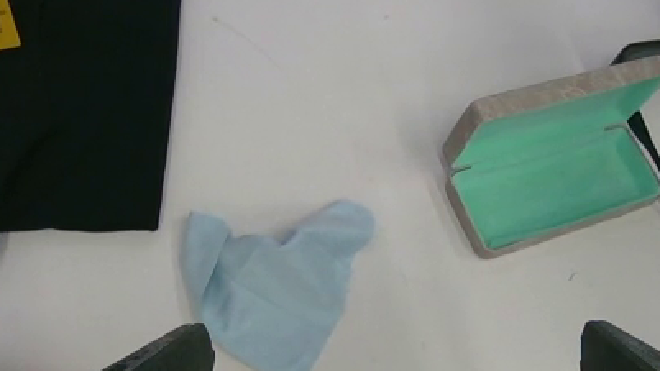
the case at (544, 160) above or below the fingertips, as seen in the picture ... above
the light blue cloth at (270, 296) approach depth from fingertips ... 14.8 centimetres
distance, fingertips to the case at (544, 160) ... 35.8 centimetres
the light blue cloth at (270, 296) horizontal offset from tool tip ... 7.7 centimetres left
